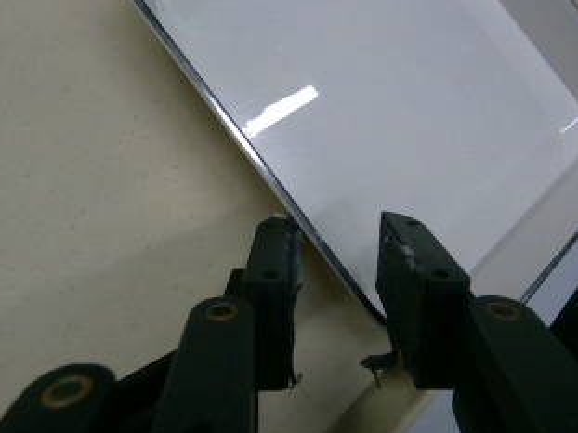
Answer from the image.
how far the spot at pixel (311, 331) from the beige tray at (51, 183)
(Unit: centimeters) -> 7.6
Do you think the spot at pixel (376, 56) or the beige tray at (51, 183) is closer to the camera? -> beige tray at (51, 183)
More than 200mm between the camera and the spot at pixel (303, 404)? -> No
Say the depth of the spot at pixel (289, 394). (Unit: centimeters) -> 10.4
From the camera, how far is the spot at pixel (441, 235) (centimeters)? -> 13.1
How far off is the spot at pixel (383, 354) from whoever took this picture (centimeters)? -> 11.1
